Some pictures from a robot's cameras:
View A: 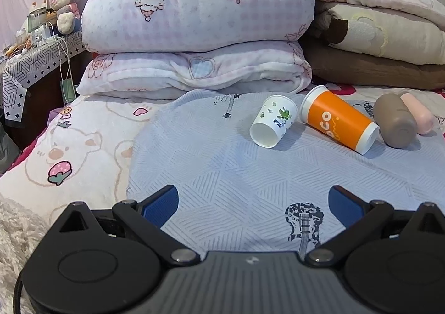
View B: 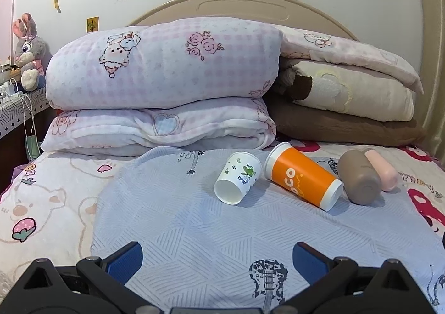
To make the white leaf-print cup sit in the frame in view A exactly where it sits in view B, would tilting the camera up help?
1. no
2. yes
2.

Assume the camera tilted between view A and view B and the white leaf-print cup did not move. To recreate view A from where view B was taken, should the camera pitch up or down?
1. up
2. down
2.

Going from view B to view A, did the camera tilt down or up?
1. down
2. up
1.

